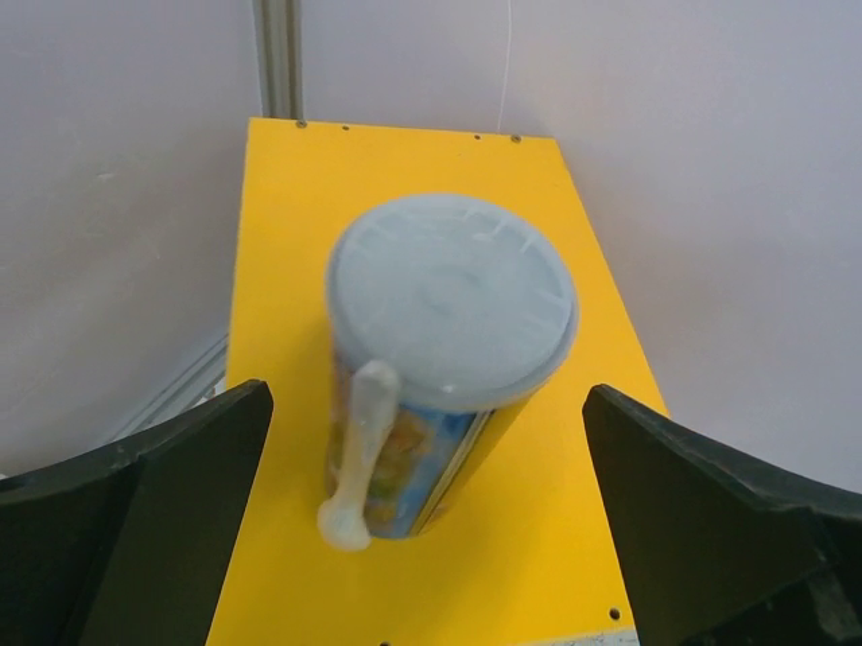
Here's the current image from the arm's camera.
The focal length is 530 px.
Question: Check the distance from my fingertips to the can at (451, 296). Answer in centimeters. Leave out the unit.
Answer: 3.8

